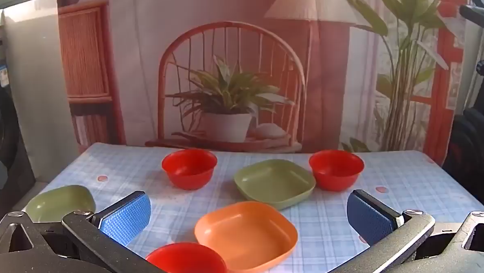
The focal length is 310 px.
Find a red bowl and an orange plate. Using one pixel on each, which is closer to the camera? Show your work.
Red bowl: at (193, 177), depth ≈ 57.9 cm
Orange plate: at (250, 234), depth ≈ 48.3 cm
Compare the depths: 48.3 < 57.9
Answer: orange plate
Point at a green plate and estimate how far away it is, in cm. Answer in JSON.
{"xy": [277, 183], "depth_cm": 63.1}
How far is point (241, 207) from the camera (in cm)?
51.7
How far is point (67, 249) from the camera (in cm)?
7.5
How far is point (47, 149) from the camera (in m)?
1.38
